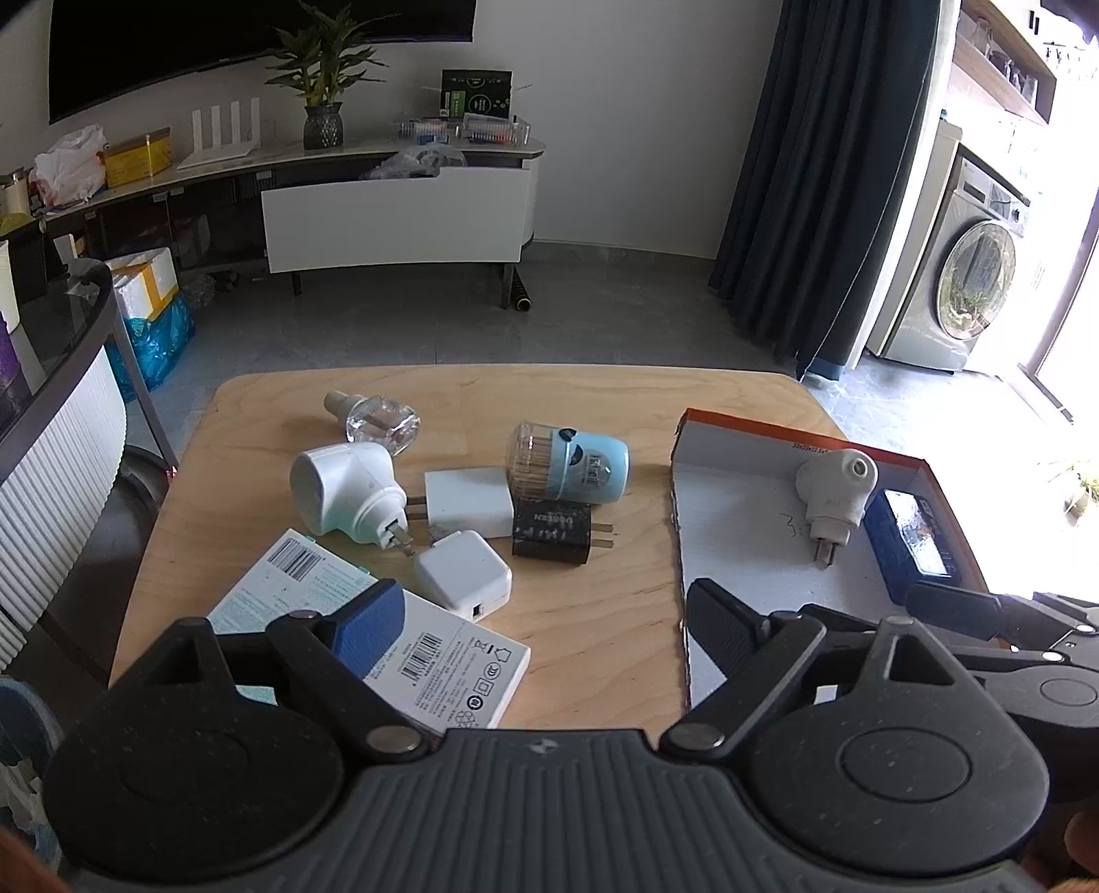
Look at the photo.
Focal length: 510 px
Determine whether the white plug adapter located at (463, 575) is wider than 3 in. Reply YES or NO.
NO

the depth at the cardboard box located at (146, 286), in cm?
85.0 cm

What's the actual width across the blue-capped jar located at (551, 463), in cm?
4.3 cm

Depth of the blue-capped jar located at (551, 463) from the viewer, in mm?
302 mm

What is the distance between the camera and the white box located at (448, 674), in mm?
214 mm

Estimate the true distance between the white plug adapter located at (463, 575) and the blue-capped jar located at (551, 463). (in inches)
3.5 in

